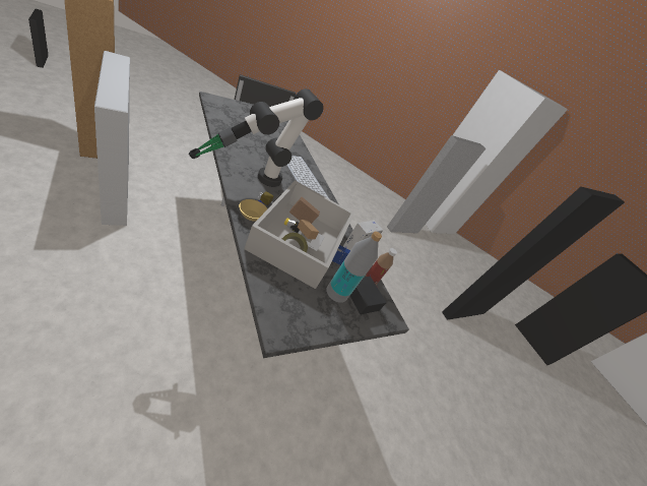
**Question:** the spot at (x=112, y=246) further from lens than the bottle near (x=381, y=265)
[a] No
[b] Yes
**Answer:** [b] Yes

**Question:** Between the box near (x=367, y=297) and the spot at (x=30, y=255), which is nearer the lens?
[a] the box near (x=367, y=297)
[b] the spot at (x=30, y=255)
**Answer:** [a] the box near (x=367, y=297)

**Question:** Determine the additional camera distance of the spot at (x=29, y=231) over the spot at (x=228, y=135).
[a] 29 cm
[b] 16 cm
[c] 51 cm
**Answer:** [c] 51 cm

